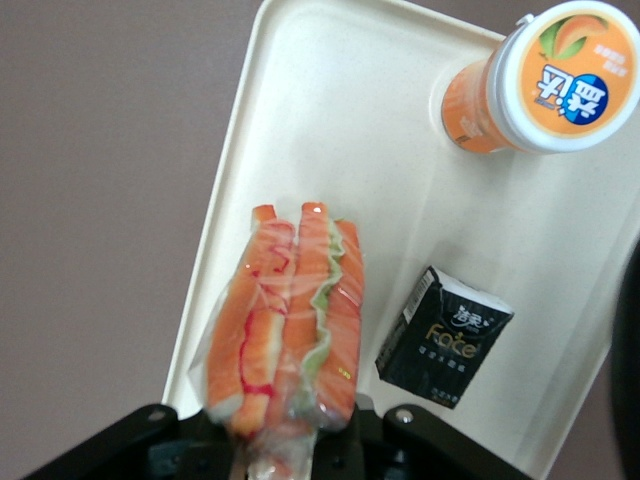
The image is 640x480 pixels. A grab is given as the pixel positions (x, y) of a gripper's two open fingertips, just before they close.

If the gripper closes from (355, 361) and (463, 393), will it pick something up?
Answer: Yes

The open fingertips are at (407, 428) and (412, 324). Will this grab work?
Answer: No

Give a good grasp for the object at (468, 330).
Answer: [[373, 307], [497, 346]]

